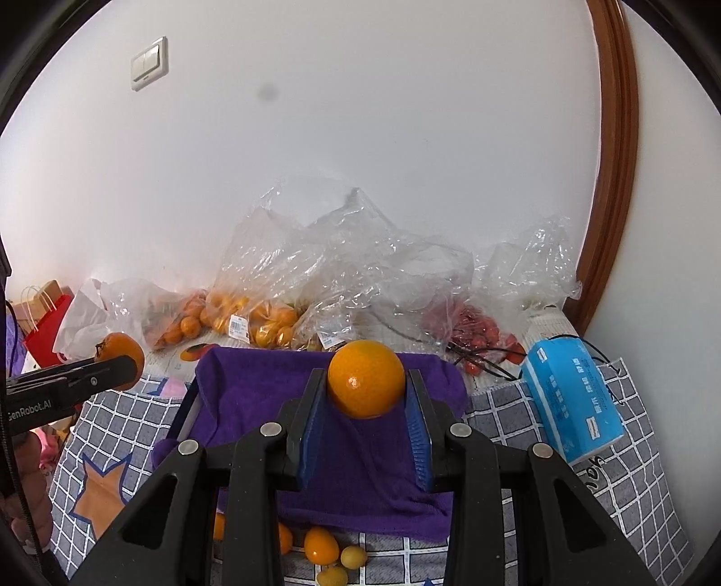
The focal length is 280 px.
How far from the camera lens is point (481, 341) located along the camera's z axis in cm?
36.2

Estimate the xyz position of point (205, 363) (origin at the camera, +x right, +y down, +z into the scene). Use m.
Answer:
(-0.228, 0.081, 0.342)

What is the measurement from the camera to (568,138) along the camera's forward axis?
0.994ft

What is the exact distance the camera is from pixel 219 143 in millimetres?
333

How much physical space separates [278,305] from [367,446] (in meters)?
0.255

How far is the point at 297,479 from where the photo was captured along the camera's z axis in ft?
0.203

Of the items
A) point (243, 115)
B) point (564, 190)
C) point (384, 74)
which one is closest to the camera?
point (384, 74)

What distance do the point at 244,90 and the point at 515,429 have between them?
0.580 m

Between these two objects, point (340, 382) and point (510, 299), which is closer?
point (340, 382)

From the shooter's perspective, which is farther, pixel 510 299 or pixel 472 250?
pixel 472 250

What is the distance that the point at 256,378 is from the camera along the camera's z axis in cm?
35.5

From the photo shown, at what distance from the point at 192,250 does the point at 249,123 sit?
0.859 ft

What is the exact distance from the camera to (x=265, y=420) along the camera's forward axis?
307 millimetres

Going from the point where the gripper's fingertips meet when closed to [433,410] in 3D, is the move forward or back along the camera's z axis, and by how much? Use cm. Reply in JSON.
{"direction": "back", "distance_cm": 4.3}

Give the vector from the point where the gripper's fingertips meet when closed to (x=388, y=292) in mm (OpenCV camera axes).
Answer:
(25, -53, 196)

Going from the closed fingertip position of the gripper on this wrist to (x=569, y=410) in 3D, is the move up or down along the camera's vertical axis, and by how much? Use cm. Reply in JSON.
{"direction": "down", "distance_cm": 7.3}

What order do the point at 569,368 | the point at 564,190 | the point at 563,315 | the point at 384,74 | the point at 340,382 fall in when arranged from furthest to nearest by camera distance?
1. the point at 563,315
2. the point at 564,190
3. the point at 384,74
4. the point at 569,368
5. the point at 340,382

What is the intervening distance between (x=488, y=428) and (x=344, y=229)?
1.048 ft

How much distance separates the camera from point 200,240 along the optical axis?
0.434 metres

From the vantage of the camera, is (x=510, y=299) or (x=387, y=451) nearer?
(x=387, y=451)

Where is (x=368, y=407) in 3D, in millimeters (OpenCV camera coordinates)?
(1, 40, 105)

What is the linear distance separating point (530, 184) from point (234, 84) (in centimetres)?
48.7

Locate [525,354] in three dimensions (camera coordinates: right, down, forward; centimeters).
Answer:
(22.9, 6.9, 34.9)

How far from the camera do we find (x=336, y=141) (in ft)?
1.129

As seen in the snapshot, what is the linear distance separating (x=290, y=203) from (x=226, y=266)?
13.8cm

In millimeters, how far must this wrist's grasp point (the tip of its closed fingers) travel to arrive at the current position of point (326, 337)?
260

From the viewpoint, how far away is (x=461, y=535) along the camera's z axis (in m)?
0.040
